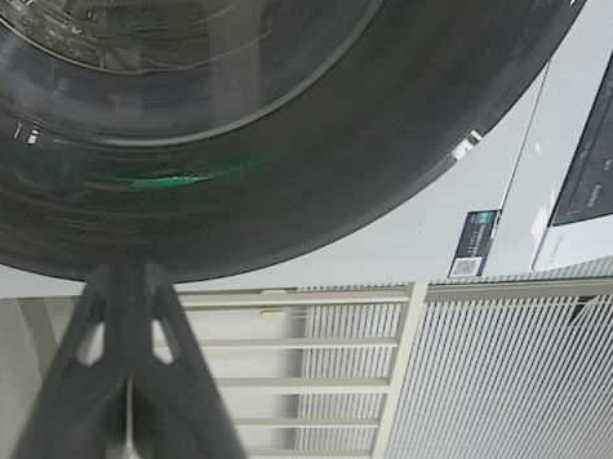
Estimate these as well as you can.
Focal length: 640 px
What's the range from the camera to pixel <354, 68>?
A: 1437 mm
B: 375 mm
C: 2810 mm
D: 734 mm
Answer:
B
How far is pixel <332, 174> from me, looking through this camera?
A: 393 mm
B: 250 mm
Answer:
A
Of pixel <385, 173> and pixel <604, 330>, which has the smaller depth?
A: pixel <604, 330>
B: pixel <385, 173>
Answer:
B
How far does pixel <274, 1> lie from the point of view of this shot?
A: 366 mm
B: 548 mm
Answer:
A
What is the true 3D distance from pixel <385, 173> to pixel <332, 174>?
A: 29 mm
B: 56 mm
C: 15 mm
Answer:
A
